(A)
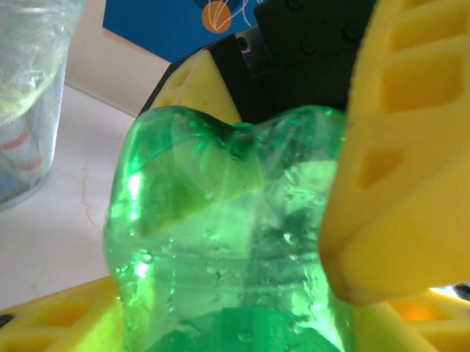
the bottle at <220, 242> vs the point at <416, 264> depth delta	2.7 centimetres
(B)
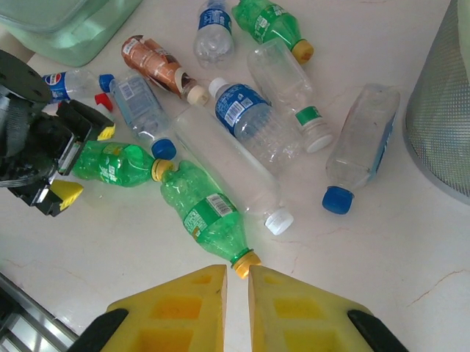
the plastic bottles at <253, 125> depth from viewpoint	36.3 centimetres
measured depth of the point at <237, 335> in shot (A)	6.5 centimetres
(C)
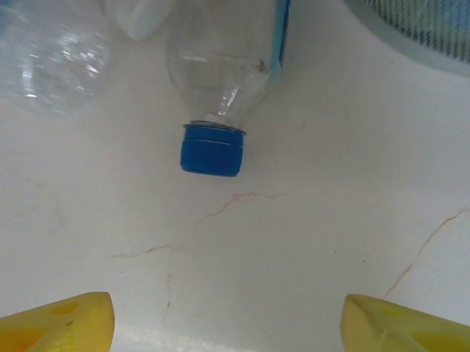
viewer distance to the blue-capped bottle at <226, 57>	15.0 centimetres
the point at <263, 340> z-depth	19.8 centimetres
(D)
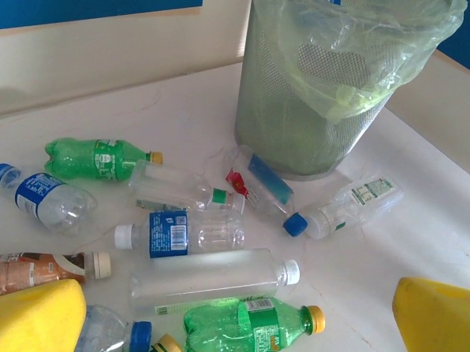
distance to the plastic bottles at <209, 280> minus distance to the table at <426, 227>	-16.8 centimetres
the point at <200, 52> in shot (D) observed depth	69.2 centimetres
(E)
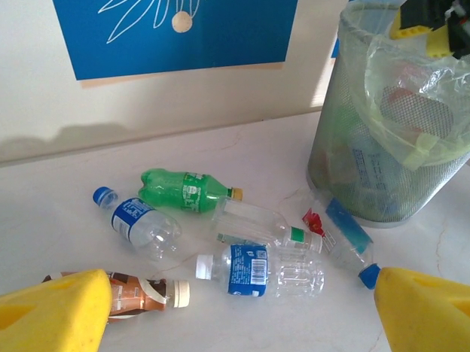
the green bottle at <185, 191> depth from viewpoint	44.8 centimetres
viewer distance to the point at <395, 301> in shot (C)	19.6 centimetres
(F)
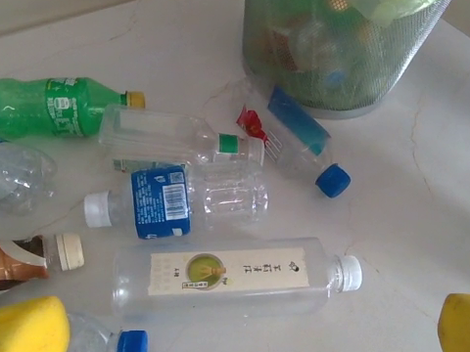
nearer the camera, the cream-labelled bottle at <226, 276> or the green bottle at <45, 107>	The cream-labelled bottle
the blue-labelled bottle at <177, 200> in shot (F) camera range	32.9 centimetres
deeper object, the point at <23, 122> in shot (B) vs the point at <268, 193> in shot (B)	The point at <268, 193> in shot (B)
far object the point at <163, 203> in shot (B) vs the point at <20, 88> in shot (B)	The point at <163, 203> in shot (B)
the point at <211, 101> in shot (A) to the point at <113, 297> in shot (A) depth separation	4.3 centimetres
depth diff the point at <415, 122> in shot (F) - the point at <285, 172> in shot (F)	6.7 centimetres
